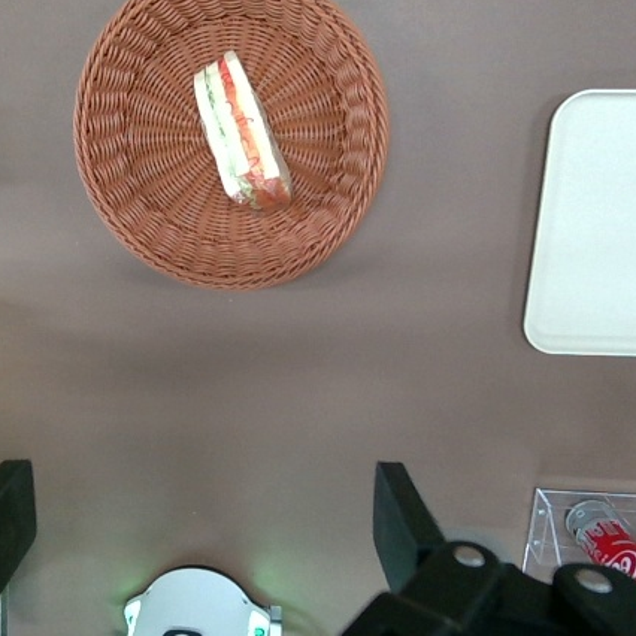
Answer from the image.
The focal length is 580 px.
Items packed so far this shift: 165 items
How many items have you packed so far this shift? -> I have packed 165 items so far this shift.
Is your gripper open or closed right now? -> It is open.
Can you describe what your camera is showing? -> A wrapped sandwich sits in a round wicker basket on a grey-brown surface, with a white tray to the right, a red can in a clear container at the lower right, and black gripper fingers and a rounded white device along the bottom.
Find the gripper displacement, left-right and up-down in the camera view, that aligns it with the sandwich near (239, 132). Use millimetres. -> 4 millimetres right and 126 millimetres up, roughly.
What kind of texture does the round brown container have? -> Woven
